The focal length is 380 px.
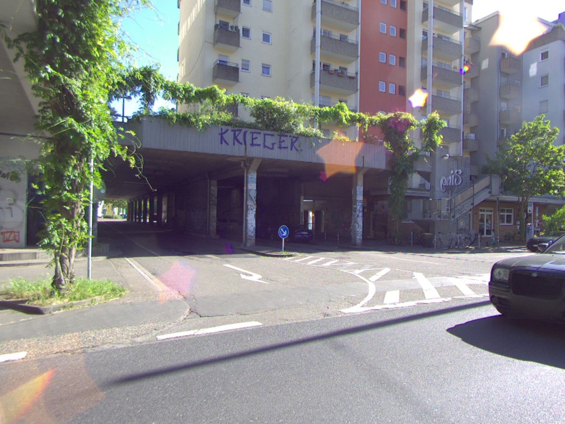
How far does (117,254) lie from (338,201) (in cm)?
2356

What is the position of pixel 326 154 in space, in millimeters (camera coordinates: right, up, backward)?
(2616, 3343, -23118)

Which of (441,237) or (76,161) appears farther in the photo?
(441,237)

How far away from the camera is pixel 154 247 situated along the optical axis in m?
20.1

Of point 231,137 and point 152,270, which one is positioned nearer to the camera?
point 152,270

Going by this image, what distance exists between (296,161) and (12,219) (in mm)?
15194

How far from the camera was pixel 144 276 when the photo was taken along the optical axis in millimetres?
10278

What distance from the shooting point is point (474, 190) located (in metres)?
27.6

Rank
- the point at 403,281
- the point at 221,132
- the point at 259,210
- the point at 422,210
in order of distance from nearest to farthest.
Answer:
the point at 403,281, the point at 221,132, the point at 422,210, the point at 259,210

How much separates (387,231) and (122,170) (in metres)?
22.2

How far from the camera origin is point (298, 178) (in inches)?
1272

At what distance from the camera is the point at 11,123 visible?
15053 millimetres

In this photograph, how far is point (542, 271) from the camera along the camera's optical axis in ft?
18.5

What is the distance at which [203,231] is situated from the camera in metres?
28.7

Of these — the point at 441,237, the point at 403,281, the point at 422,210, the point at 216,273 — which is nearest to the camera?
the point at 403,281

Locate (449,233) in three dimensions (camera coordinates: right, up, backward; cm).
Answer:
(1087, -134, -2520)

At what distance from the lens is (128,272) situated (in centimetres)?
1065

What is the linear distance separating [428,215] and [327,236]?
8.63 metres

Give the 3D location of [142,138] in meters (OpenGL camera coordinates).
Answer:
(-6.73, 3.41, -18.35)

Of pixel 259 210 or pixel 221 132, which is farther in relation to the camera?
pixel 259 210

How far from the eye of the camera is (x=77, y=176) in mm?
7338

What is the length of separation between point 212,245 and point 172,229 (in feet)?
54.1

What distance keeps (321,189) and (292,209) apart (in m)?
3.02
